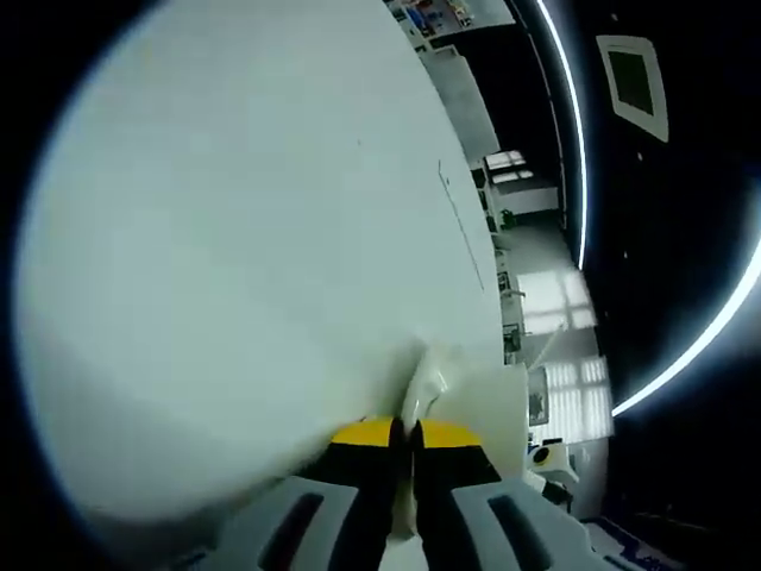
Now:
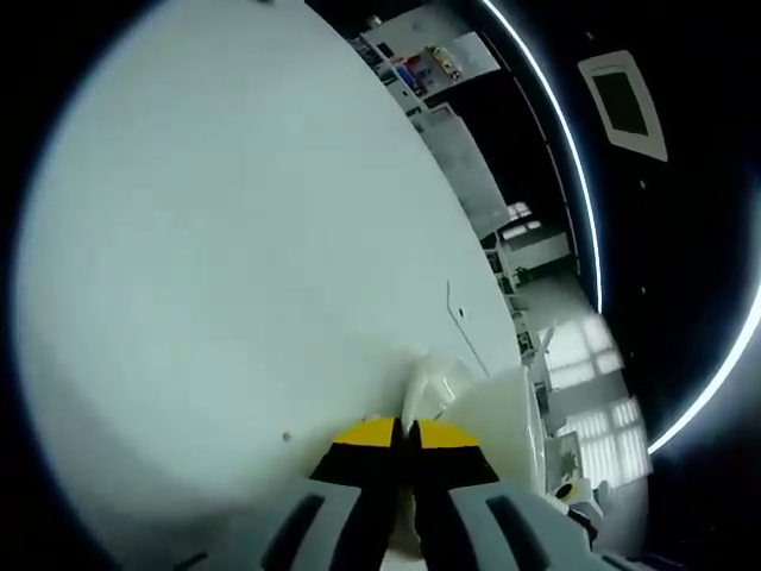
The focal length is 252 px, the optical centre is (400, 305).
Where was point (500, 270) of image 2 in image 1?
[485, 208]
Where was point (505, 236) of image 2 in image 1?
[495, 179]
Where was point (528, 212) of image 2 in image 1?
[522, 161]
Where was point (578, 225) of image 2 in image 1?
[570, 182]
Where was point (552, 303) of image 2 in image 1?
[534, 251]
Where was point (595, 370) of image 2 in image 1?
[569, 323]
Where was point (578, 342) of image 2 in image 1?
[556, 292]
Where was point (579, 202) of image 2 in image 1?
[575, 161]
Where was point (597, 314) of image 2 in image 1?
[577, 270]
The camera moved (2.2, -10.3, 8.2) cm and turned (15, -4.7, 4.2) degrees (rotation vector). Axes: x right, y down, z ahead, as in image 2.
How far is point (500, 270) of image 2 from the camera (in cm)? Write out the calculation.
In image 1: (485, 208)
Lens distortion: too large to triangulate
Estimated depth ≈ 387.7 cm
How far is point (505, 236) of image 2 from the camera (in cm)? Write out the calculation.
In image 1: (495, 179)
Lens distortion: too large to triangulate
Estimated depth ≈ 540.6 cm
